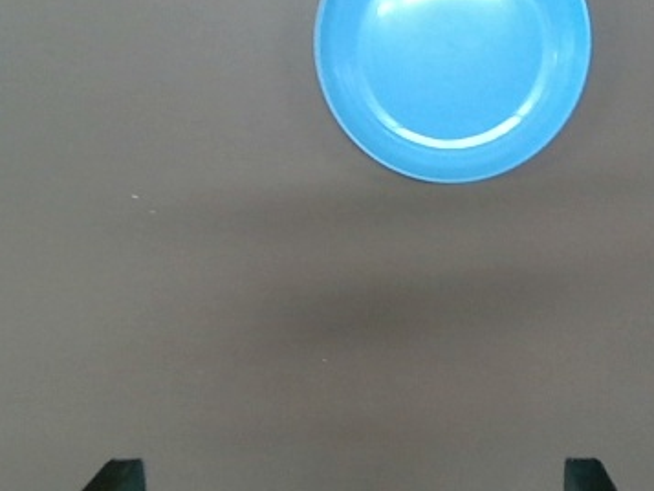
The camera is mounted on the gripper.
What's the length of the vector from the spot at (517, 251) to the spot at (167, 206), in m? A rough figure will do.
around 0.28 m

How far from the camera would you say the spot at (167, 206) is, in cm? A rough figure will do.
around 57 cm

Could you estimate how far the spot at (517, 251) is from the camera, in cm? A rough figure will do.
around 55 cm

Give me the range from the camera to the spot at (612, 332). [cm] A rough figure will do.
around 56 cm

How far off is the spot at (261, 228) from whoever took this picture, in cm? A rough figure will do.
around 57 cm

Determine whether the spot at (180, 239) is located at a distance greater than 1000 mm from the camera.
no

